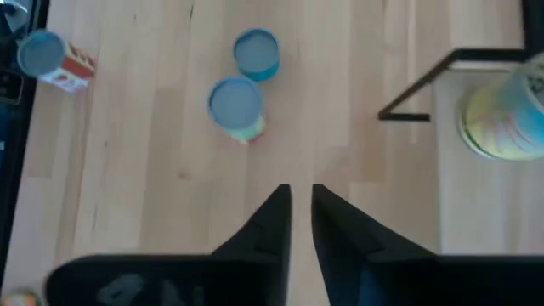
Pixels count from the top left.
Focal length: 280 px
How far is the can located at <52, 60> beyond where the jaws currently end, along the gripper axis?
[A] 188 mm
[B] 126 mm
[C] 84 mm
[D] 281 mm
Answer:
[D]
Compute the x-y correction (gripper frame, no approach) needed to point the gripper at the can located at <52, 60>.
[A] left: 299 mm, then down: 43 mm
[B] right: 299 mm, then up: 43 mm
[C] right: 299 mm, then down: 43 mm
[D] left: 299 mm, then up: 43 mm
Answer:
[D]
